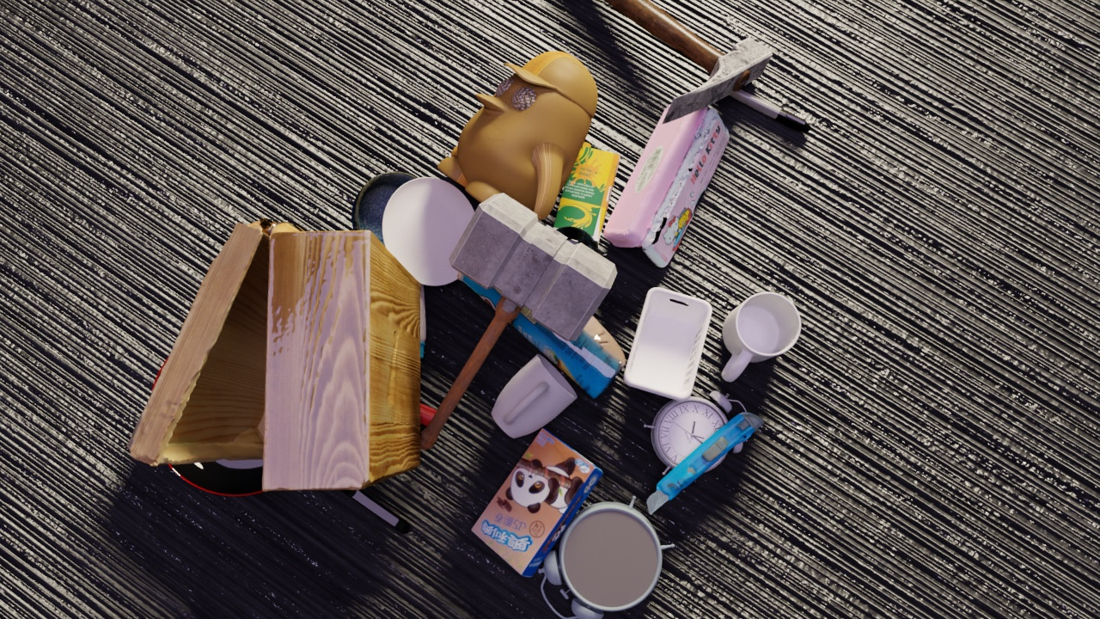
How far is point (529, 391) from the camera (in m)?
0.90
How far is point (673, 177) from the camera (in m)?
0.94
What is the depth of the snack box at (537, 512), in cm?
93.8
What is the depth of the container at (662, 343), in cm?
95.2
